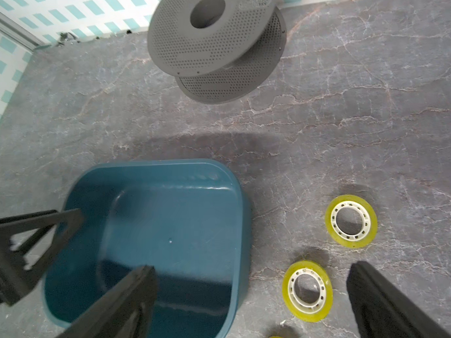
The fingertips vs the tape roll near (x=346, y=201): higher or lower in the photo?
Lower.

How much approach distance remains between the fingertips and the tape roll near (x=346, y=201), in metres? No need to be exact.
0.12 m.

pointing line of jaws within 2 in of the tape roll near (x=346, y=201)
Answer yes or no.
No.

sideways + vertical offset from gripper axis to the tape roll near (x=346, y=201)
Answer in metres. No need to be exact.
0.10 m to the right, then 0.05 m down.

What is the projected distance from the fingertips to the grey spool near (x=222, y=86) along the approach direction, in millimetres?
285 mm.

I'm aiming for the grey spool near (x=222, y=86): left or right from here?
Left.

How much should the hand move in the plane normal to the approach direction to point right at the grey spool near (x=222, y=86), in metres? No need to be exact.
0.05 m to the left, then 0.03 m up.

